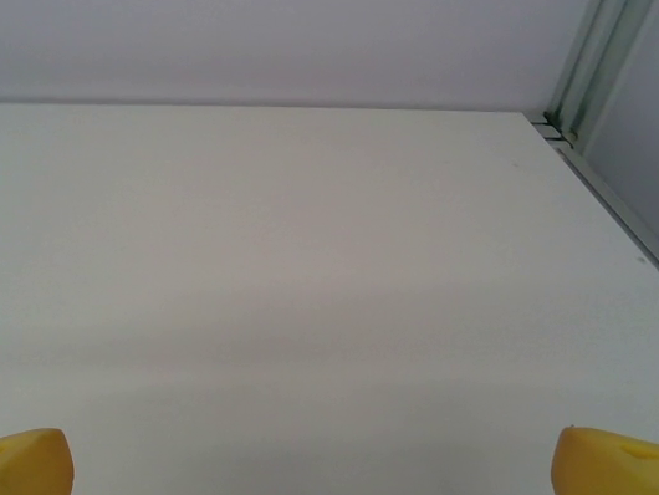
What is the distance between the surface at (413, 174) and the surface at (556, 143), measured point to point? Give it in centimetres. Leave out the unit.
16.6
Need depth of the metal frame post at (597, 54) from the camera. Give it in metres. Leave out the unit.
0.408
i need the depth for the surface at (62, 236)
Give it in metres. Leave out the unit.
0.265
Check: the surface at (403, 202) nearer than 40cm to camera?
yep
